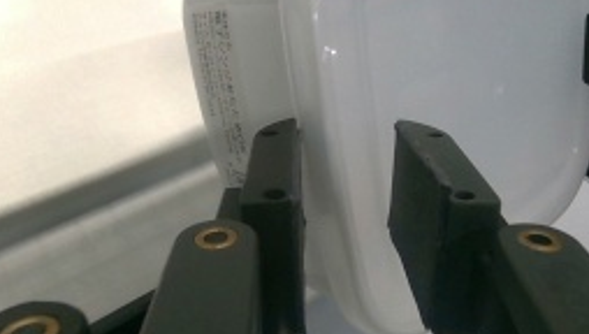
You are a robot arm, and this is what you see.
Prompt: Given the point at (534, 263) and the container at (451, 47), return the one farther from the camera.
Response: The container at (451, 47) is the more distant one.

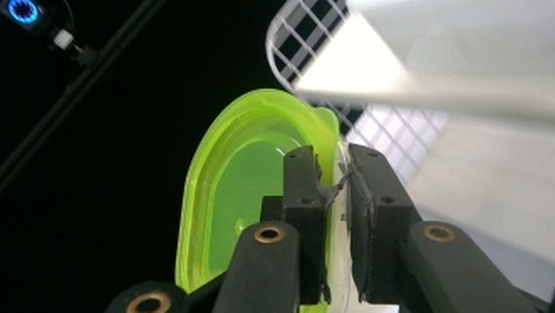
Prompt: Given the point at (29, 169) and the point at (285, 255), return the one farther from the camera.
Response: The point at (29, 169) is the more distant one.

